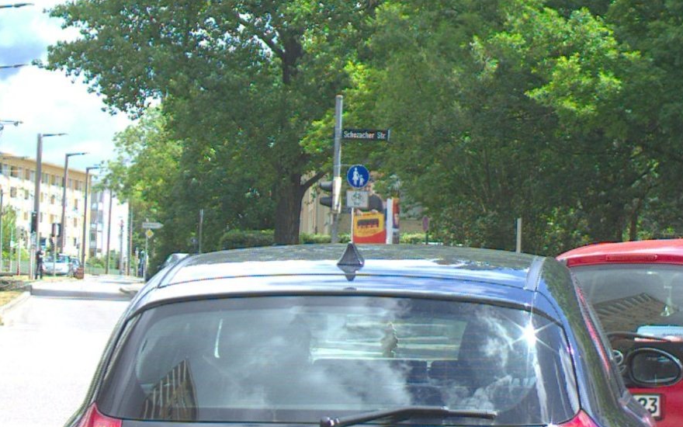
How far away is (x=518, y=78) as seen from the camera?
4651 centimetres

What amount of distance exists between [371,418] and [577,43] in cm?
3872

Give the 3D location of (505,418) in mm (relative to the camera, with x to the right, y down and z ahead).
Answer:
(401, 496, 6496)

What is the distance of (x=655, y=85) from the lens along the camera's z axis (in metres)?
43.6

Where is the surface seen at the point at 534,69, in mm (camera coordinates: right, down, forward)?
(3400, -2518, 47049)

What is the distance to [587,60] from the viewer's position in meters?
44.5

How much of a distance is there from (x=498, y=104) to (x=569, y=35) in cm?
704

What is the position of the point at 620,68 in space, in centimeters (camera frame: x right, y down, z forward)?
(460, -238, 4402)

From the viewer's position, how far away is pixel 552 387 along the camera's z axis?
307 inches

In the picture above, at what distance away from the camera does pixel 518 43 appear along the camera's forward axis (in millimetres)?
45185

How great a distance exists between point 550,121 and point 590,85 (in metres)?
7.47

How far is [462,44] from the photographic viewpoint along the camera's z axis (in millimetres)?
50913

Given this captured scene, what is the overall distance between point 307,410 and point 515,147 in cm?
4670

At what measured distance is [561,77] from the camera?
47.7 metres

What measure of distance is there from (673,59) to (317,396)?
3638cm

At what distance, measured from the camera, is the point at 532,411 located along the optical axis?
6.98m

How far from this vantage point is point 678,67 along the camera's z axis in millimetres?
43652

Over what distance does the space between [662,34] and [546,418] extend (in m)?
40.4
